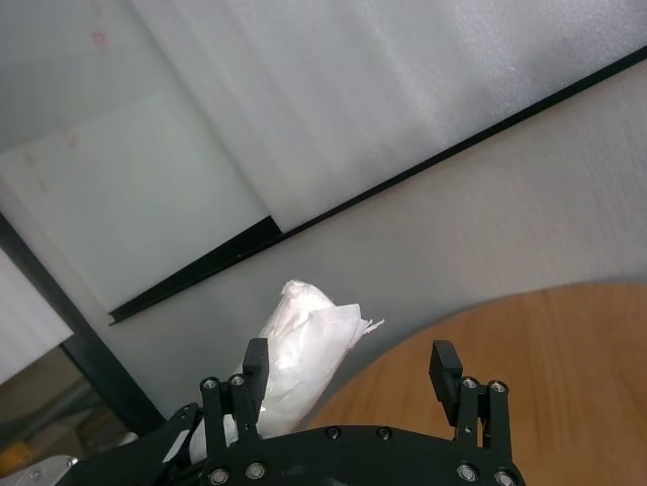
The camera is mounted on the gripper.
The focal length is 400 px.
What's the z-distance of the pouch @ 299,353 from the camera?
about 0.201 m
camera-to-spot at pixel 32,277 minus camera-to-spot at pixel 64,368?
about -0.425 m
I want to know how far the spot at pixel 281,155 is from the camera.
about 0.692 m
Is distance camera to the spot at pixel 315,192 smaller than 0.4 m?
no
